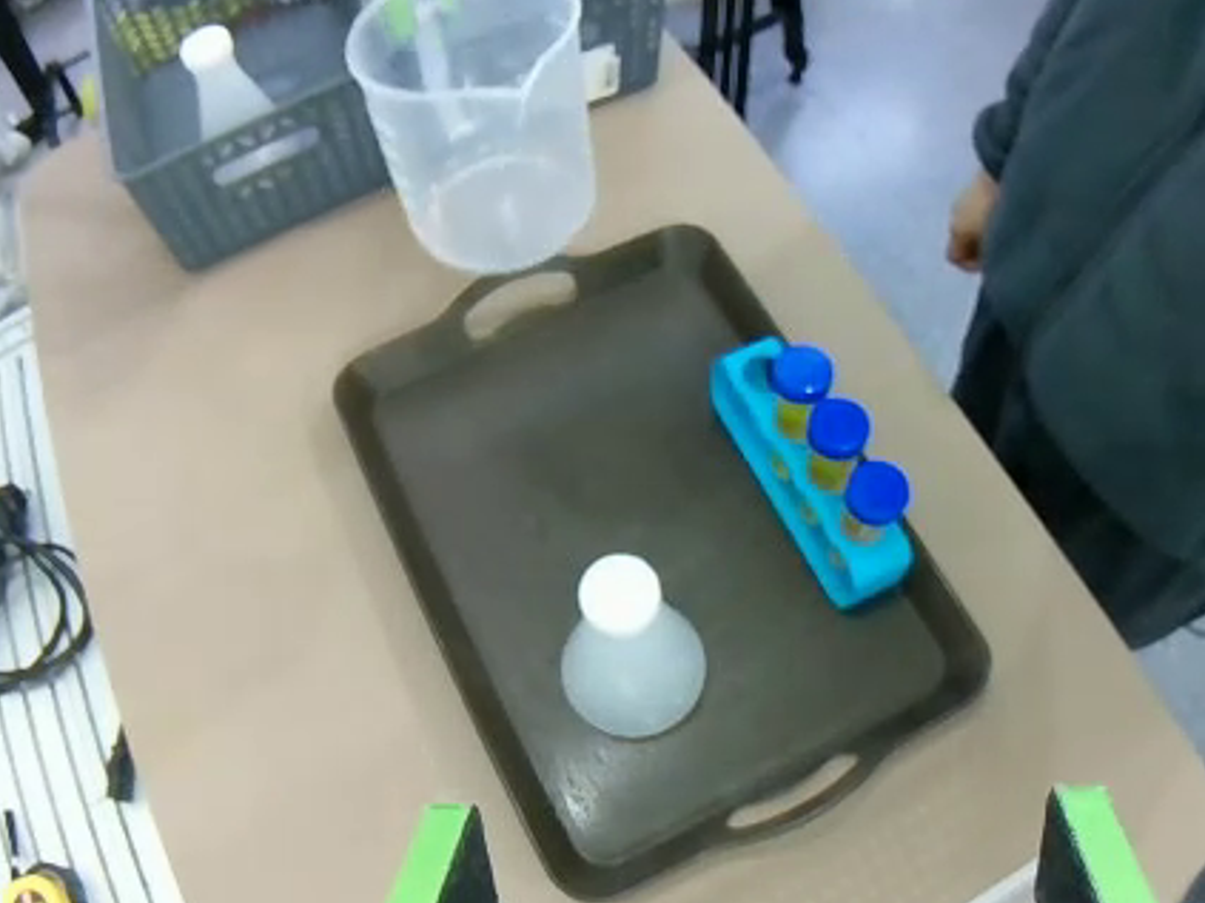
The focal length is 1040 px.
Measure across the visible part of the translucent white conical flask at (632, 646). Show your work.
Actual span ≈ 7.6 cm
Edges: (568, 646), (702, 646)
Span in the image = 702 − 568 = 134 px
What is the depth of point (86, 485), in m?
0.641
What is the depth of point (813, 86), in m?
2.114
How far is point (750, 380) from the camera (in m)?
0.641
